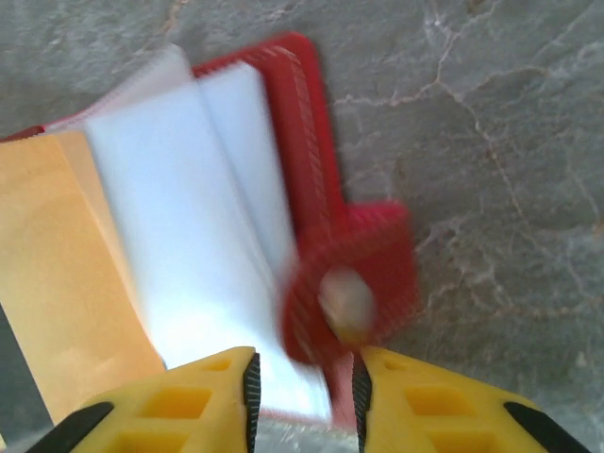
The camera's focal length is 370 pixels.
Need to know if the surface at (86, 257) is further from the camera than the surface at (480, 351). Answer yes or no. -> yes
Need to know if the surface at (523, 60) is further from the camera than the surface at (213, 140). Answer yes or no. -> no
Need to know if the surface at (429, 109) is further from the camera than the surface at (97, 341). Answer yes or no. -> no
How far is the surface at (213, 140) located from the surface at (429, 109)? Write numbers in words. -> five centimetres
